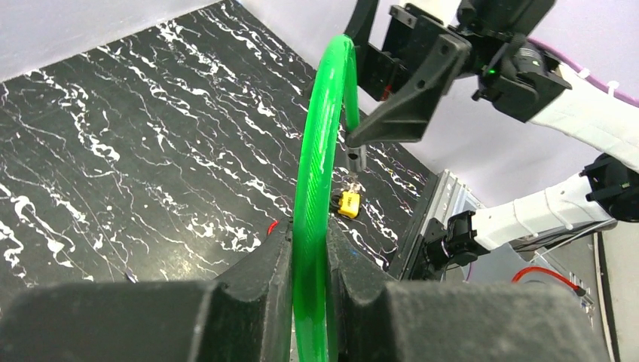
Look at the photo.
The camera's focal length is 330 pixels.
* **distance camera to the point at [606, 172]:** 44.7 cm
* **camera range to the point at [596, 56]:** 60.5 cm
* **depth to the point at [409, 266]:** 69.3 cm
